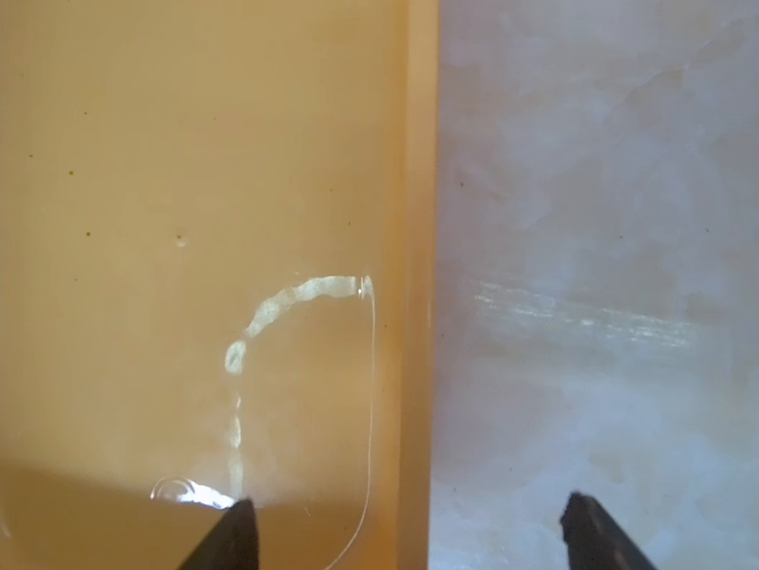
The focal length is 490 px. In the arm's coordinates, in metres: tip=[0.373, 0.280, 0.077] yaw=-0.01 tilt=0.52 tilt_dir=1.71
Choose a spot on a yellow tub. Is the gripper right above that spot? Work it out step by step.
Yellow tub: pixel (72, 59)
Spot straight below the gripper: (405, 527)
Offset right in the picture ~ -0.114 m
Offset up in the picture ~ 0.112 m
Picture right, in the arm's axes = (cos(yaw), sin(yaw)) = (cos(-0.01), sin(-0.01)) = (1.000, -0.010)
Picture up, in the arm's axes = (-sin(yaw), cos(yaw)) = (0.010, 1.000)
Move = offset right * picture right + offset up * picture up = -0.114 * (1.000, -0.010) + 0.112 * (0.010, 1.000) = (-0.113, 0.113) m
Target = tip + move = (0.373, 0.280) + (-0.113, 0.113) = (0.260, 0.393) m
Length of the move = sqrt((-0.113)**2 + 0.113**2) = 0.160 m
Lined up (within 0.02 m)? 0.160 >= 0.02, so no
